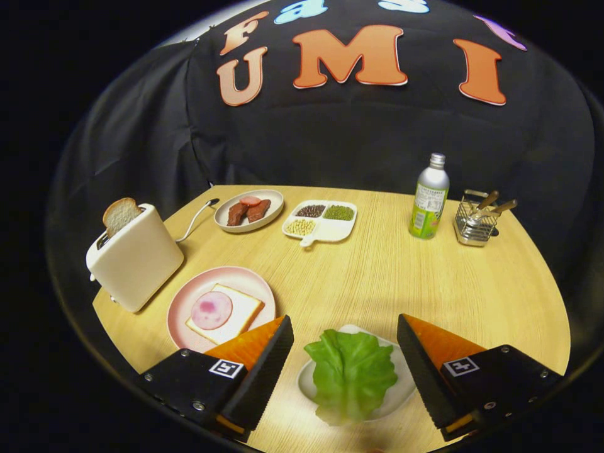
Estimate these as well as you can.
How far is the leafy greens @ (350, 377) to the pink plate @ (184, 309), in millimetres? Reply in plain English.
Looks like 297 millimeters.
Can you estimate how far the bread slice @ (240, 314) is from the point at (235, 219), in millimetres? Reply in plain English.
It's about 318 millimeters.
Guess how far the pink plate @ (184, 309) is from the lens. Report lengths in millimetres. Reply in plain English.
Estimated at 297 millimeters.
Which would the camera see as farther away: the green-labelled bottle @ (430, 198) or the point at (315, 323)? Reply in plain English.
The green-labelled bottle @ (430, 198) is further away.
I need to know: is the round wooden table @ (391, 276) over 150 millimeters from the camera? Yes or no?
yes
